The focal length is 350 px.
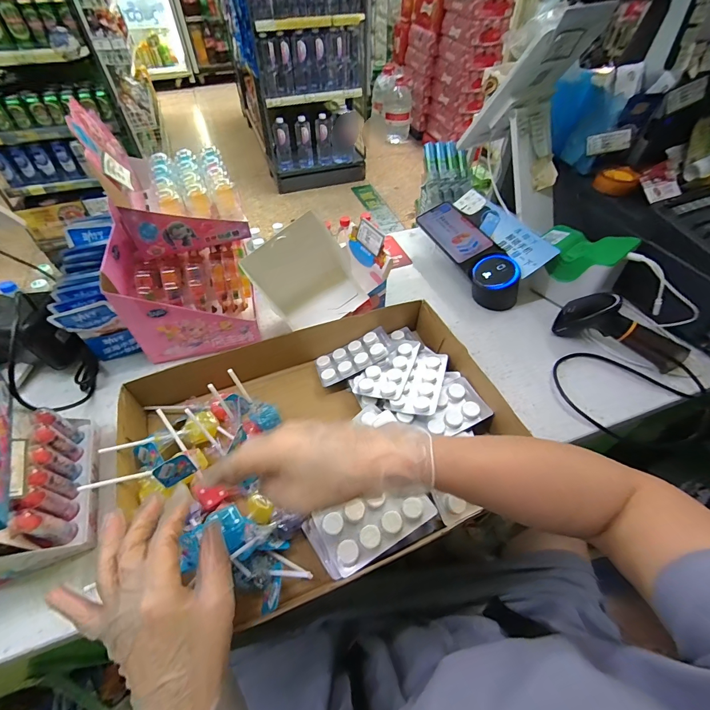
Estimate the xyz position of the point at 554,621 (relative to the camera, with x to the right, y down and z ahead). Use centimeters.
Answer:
(26.4, 35.3, 47.0)

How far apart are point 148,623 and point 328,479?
147mm

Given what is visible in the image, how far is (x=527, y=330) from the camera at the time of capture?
22.21 inches

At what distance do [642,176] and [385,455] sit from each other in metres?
0.654

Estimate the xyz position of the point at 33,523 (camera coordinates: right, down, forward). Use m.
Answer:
(-0.297, 0.155, 0.327)

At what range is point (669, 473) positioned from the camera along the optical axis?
109.1cm

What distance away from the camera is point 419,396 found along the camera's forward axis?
1.425 ft

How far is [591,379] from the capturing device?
1.660 feet

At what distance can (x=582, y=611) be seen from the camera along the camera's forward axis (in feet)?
1.654

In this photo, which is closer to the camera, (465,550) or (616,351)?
(616,351)

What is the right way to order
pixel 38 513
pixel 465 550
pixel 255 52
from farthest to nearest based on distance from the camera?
pixel 255 52, pixel 465 550, pixel 38 513

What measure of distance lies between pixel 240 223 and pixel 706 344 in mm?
718

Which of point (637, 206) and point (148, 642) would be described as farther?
point (637, 206)

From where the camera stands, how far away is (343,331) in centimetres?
50.4

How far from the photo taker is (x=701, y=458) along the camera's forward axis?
1.060 metres

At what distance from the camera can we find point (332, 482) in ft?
0.808

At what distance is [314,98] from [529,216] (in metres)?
2.006

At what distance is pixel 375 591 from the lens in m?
0.581

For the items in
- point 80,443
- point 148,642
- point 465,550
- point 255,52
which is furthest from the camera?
point 255,52

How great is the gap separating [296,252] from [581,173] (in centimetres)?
52.6

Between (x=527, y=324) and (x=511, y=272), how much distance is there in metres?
0.087

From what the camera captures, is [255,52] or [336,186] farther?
[336,186]

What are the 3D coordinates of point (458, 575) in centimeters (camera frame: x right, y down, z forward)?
(17.8, 38.0, 61.0)
